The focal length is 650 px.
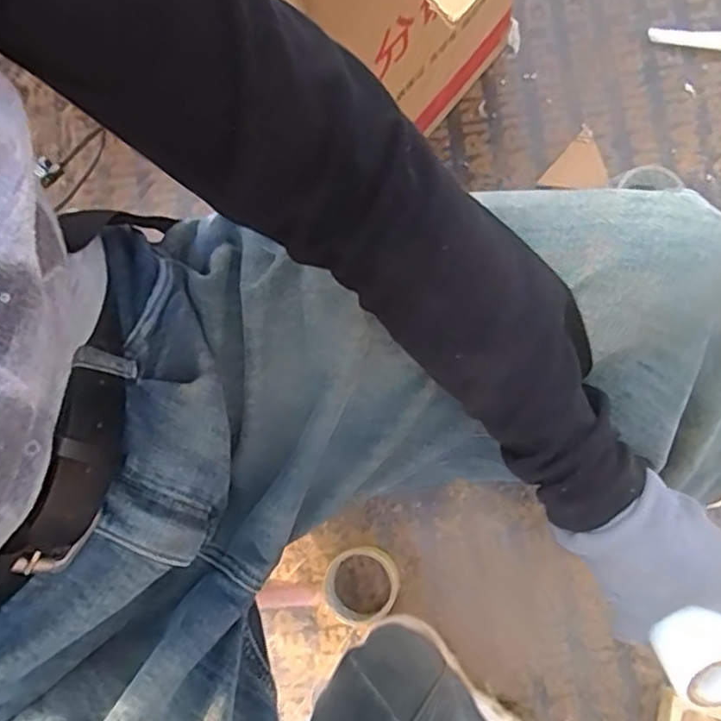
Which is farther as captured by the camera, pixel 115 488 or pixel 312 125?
pixel 115 488

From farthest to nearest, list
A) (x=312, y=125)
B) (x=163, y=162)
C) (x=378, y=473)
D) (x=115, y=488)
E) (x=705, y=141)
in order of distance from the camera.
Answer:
1. (x=705, y=141)
2. (x=378, y=473)
3. (x=115, y=488)
4. (x=163, y=162)
5. (x=312, y=125)

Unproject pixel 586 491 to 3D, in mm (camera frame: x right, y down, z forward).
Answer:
(119, 69, 333)

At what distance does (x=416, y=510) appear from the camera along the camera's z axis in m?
0.79

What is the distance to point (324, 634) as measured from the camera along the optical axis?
0.78 metres

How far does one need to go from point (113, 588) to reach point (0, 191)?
230 millimetres

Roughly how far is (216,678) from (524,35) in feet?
2.85

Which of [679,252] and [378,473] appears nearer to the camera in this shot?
[679,252]

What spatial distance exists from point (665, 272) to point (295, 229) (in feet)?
0.65

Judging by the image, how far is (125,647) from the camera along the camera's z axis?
427 millimetres

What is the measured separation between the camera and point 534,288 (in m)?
0.34

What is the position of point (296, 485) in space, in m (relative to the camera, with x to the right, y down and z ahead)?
(-0.038, 0.077, 0.398)

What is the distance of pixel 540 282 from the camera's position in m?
0.34

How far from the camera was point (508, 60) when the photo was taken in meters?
0.89

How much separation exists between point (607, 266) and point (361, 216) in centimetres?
14.3

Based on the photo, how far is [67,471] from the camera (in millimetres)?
347

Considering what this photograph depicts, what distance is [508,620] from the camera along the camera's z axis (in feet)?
2.48

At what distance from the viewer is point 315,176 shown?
0.29 meters

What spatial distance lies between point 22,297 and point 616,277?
0.28m

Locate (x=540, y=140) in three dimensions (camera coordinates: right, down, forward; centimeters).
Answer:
(24.0, -29.1, 86.4)

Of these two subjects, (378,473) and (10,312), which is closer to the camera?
(10,312)

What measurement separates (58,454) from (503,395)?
22.9 cm

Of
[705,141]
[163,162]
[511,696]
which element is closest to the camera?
[163,162]
